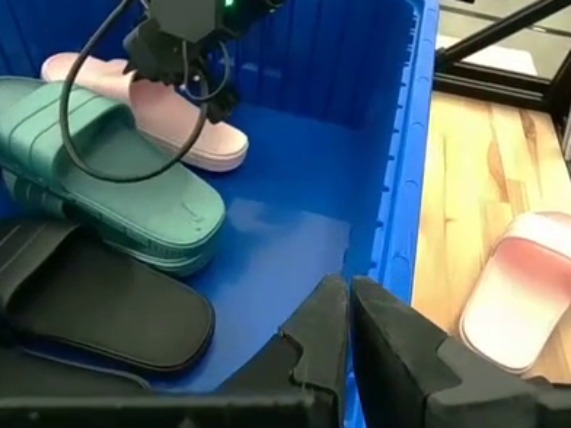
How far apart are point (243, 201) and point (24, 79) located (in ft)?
0.81

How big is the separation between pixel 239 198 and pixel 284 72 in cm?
17.5

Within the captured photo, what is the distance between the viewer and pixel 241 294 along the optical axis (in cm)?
46.1

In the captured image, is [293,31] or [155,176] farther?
[293,31]

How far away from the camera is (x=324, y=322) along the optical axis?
0.08m

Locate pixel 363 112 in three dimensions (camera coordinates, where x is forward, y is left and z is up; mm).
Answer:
(593, -99, 128)

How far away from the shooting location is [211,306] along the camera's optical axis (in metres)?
0.43

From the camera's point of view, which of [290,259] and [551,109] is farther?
[551,109]

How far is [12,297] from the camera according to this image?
37.7 centimetres

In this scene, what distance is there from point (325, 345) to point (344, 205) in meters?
0.48

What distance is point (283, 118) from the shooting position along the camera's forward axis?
624 millimetres

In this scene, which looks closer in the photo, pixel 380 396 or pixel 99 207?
pixel 380 396

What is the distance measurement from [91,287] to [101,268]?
0.02 metres

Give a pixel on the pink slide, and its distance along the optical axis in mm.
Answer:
(174, 118), 524 mm

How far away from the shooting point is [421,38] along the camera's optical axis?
42.7 centimetres

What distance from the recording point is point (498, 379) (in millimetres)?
60

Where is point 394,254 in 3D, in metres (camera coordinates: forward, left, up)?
(0.271, -0.063, -0.023)

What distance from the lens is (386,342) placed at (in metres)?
0.07
